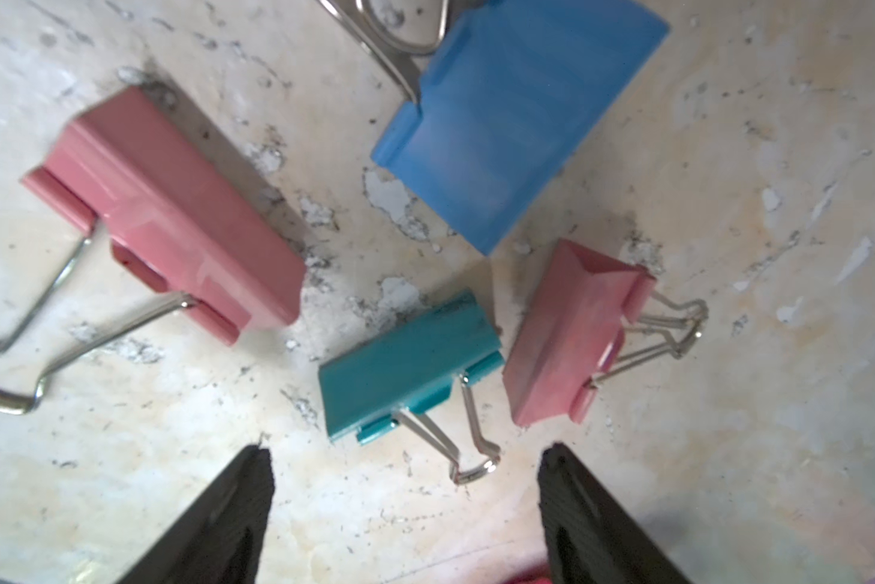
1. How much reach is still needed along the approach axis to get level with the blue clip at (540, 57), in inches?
0.8 in
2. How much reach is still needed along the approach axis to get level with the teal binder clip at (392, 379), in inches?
0.7 in
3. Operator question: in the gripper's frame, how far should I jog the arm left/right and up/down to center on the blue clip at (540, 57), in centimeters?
Right 2.4 cm, up 8.2 cm
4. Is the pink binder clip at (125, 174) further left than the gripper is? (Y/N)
Y
